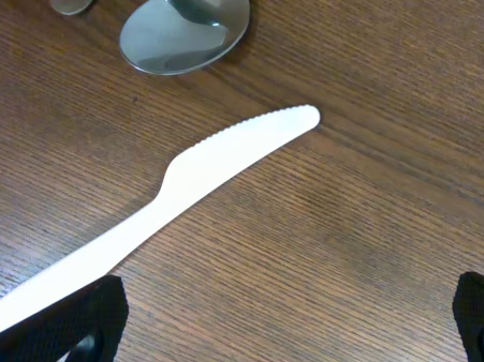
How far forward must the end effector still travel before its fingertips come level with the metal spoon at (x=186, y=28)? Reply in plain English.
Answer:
0.103 metres along the approach axis.
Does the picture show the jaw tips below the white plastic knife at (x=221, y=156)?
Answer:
Yes.
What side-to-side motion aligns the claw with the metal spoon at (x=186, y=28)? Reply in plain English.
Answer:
Roughly 0.049 metres to the left.
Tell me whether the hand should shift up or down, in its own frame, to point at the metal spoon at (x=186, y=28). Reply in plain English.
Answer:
In the gripper's frame, the vertical direction toward the metal spoon at (x=186, y=28) is up.
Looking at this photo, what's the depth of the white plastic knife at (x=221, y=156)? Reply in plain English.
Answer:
The camera is 0.160 metres from the white plastic knife at (x=221, y=156).
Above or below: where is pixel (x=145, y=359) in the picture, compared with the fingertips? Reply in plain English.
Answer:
Pixel (x=145, y=359) appears below the fingertips in the picture.
